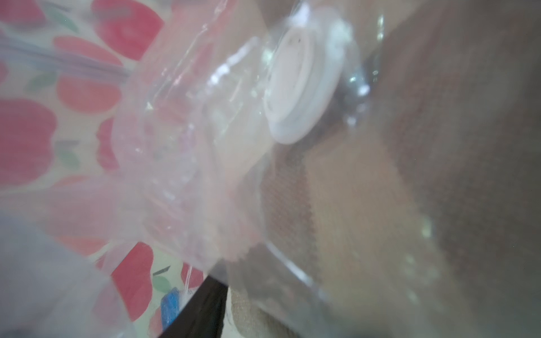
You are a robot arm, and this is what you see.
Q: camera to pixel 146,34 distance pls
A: around 45.0 cm
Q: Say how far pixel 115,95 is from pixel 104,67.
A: around 6.9 cm
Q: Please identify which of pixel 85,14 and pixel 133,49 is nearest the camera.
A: pixel 85,14
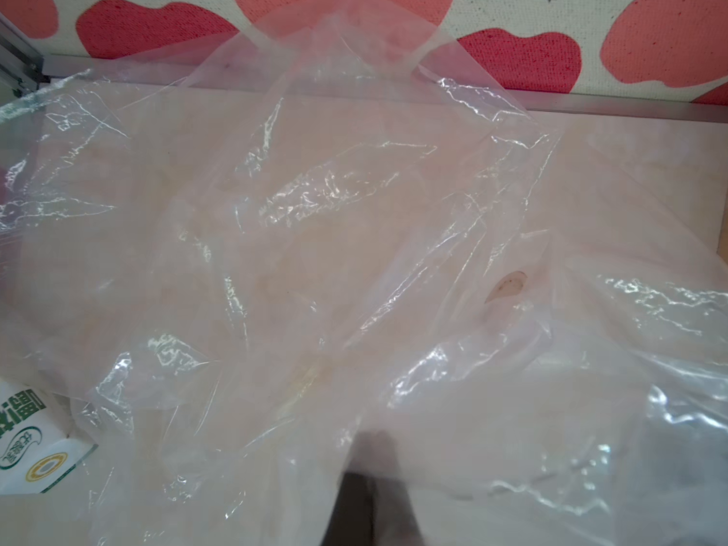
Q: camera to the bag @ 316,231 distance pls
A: around 30.7 cm
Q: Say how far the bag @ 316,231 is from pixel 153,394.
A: around 19.2 cm
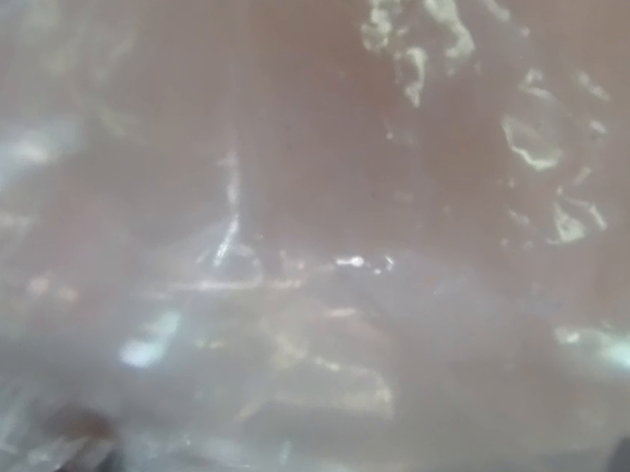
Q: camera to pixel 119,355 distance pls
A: around 9.1 cm
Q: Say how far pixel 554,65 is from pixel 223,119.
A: around 4.6 cm
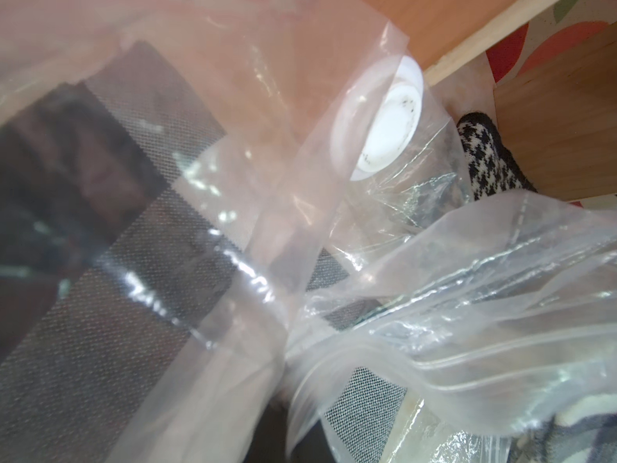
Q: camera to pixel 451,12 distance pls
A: around 11.6 cm
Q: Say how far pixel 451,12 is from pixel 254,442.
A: around 16.3 cm
